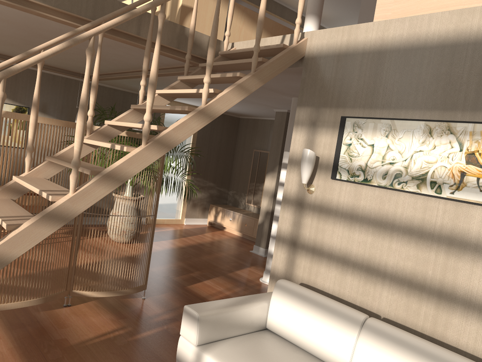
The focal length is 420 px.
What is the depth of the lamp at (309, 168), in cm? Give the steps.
Endpoints: (309, 149), (307, 193)
Actual span: about 34.7 cm
Apparent span = sqrt((309 - 307)^2 + (193 - 149)^2) = 44 px
Distance = focal length * actual span / apparent span = 420 * 34.7 / 44 = 331.2 cm
